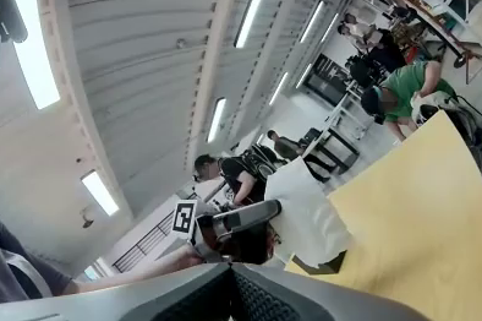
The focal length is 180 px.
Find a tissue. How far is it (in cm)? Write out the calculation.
Pixel: (315, 206)
Edge pixels: (278, 170), (328, 262)
Size in the image = √((328 − 278)² + (262 − 170)²) = 105 px
True size ≈ 14.4 cm
Distance from the camera = focal length × true size / size in the image = 180 × 14.4 / 105 = 24.7 cm
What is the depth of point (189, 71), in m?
2.61
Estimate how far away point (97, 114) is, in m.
1.84
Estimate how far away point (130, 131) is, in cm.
248.7
